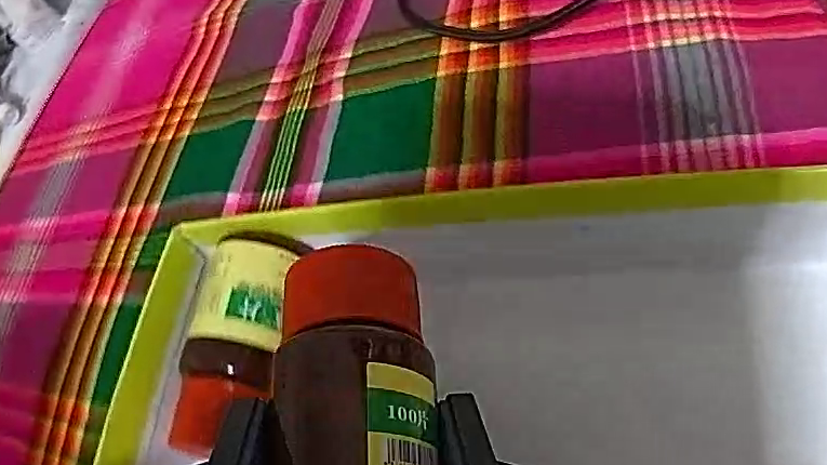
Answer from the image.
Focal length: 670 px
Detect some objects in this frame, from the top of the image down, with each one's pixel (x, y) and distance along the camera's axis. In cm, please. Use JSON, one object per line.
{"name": "orange lid", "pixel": [367, 284], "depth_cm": 12.2}
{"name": "orange lid", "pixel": [204, 401], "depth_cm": 15.1}

